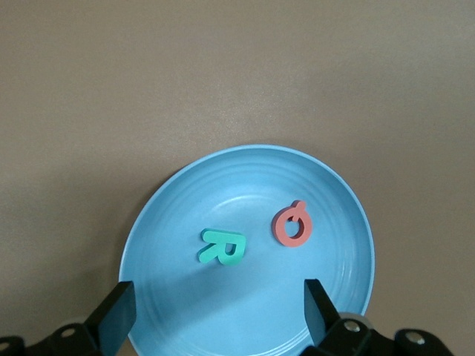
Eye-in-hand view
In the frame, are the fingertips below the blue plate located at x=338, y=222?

yes

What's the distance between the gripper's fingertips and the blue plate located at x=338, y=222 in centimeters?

approximately 12.5 centimeters

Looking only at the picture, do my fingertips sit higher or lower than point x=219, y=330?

higher

